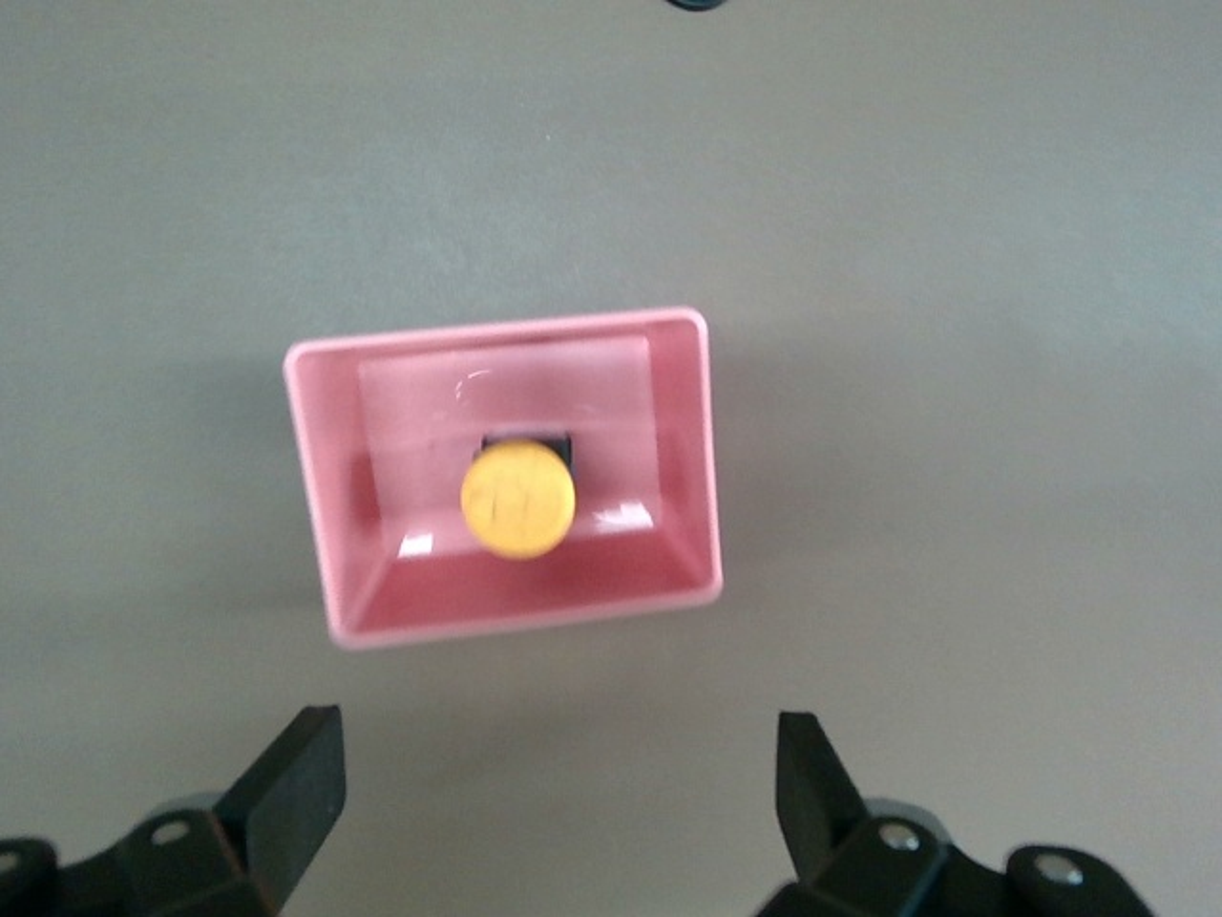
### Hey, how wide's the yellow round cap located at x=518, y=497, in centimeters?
3.8 centimeters

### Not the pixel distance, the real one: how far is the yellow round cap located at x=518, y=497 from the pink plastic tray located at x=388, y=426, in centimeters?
9.8 centimeters

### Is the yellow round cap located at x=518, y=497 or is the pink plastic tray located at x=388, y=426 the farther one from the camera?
the pink plastic tray

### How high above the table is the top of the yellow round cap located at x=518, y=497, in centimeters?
8.3 centimeters

